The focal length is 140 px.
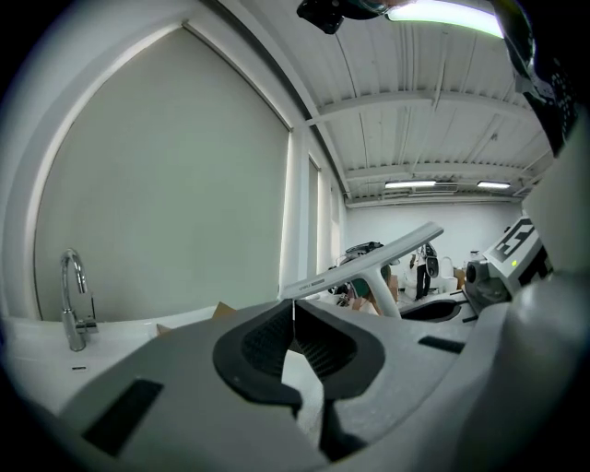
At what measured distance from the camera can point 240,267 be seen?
0.882 metres

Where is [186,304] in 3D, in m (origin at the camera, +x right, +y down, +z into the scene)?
(-0.545, 0.357, 0.554)

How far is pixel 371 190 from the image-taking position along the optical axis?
3175 mm

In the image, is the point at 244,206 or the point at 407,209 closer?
the point at 244,206

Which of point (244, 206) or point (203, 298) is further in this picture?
point (244, 206)

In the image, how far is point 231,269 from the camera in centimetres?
82.4

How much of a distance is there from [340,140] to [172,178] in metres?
2.261

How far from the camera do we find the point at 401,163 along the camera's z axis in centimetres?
216.5

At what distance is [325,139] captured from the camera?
170.4 centimetres

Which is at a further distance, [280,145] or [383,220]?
[383,220]

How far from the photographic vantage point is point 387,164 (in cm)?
229.2

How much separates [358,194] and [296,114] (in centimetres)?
272.6

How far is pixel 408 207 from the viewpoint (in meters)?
2.895

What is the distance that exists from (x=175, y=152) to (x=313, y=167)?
6.300ft

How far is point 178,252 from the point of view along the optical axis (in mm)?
546

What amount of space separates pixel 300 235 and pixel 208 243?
79.4cm

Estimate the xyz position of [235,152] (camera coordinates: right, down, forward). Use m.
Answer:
(-0.401, -0.551, 0.822)

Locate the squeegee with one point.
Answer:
(369, 268)
